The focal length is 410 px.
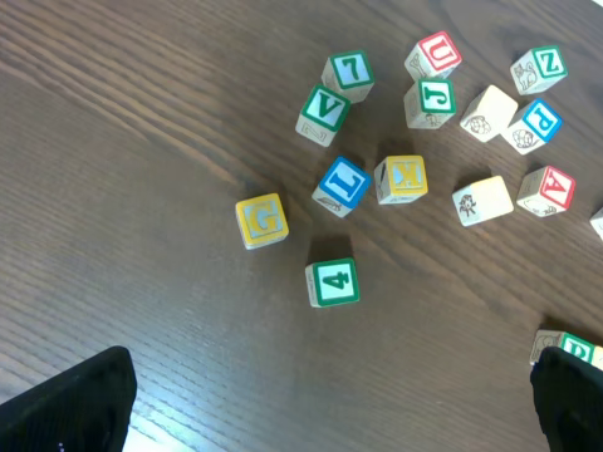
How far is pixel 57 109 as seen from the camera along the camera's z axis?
12.00 inches

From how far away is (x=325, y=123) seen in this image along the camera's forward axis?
0.981 ft

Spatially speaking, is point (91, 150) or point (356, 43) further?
point (356, 43)

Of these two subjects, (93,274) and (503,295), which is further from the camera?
(503,295)

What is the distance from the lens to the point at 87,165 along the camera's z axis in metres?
0.30

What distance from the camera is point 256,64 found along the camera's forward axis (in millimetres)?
333

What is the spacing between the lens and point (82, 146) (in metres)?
0.30

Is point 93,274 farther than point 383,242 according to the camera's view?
No

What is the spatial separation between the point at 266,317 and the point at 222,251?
0.06 metres

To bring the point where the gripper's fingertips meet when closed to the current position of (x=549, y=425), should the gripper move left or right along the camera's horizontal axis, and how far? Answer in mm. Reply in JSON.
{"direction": "right", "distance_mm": 48}

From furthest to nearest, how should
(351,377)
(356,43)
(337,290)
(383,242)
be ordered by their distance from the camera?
(356,43)
(383,242)
(351,377)
(337,290)

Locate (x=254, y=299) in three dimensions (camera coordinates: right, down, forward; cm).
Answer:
(-3.3, 5.3, 29.9)

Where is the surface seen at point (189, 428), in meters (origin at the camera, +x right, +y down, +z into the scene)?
(-0.075, 0.136, 0.278)

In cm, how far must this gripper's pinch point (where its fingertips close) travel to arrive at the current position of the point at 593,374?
5.4

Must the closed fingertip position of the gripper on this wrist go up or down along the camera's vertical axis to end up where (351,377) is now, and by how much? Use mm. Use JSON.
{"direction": "down", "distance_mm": 78}

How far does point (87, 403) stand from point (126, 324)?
221 millimetres

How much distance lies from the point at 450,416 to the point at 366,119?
0.24m

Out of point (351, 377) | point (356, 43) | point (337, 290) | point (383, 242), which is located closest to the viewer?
point (337, 290)

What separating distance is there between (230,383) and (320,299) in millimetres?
87

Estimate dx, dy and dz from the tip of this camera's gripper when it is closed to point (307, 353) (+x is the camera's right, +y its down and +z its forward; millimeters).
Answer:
(-2, 59, 202)

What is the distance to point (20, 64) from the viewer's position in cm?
30.7

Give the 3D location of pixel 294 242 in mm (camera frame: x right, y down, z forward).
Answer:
(-5, 13, 311)

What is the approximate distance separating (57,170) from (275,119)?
16.0 centimetres

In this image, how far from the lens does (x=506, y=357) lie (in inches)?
12.51

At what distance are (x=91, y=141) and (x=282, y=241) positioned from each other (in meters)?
0.15

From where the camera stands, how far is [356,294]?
28.0 cm

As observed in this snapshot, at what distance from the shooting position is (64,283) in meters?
0.28
